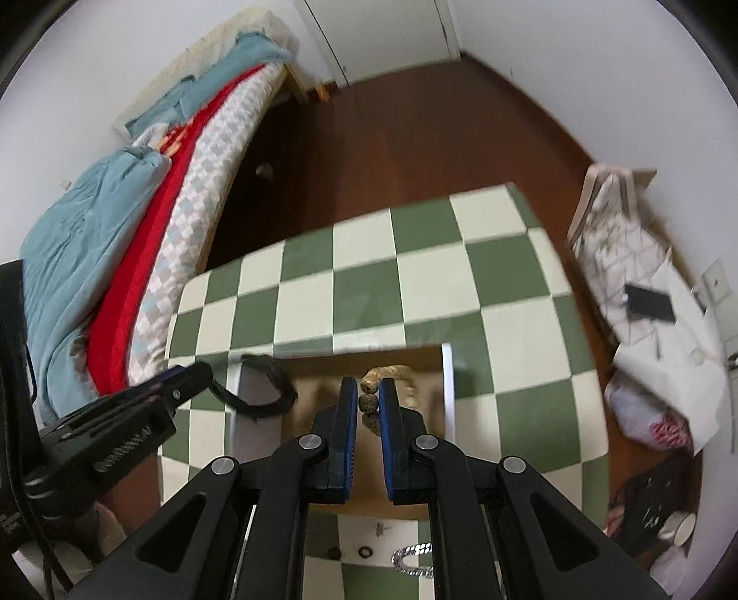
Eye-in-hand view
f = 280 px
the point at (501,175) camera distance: 0.845m
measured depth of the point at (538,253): 0.254m
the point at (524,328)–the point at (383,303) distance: 0.142m
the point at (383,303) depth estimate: 0.291m
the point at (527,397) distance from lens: 0.210m
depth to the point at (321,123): 1.383m
